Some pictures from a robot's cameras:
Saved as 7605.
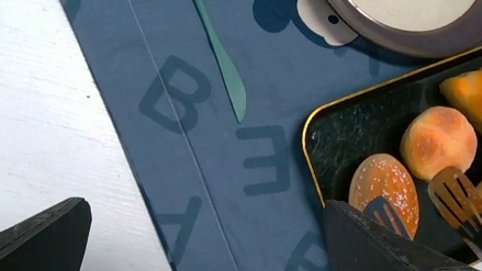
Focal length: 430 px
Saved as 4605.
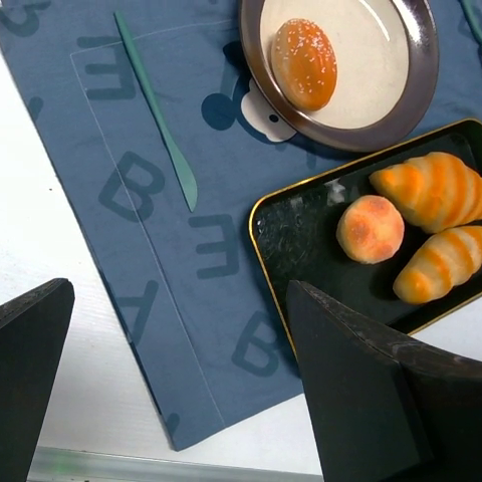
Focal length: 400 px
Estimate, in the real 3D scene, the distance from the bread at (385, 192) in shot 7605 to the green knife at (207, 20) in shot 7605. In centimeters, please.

20 cm

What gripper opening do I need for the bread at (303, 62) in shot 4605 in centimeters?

5 cm

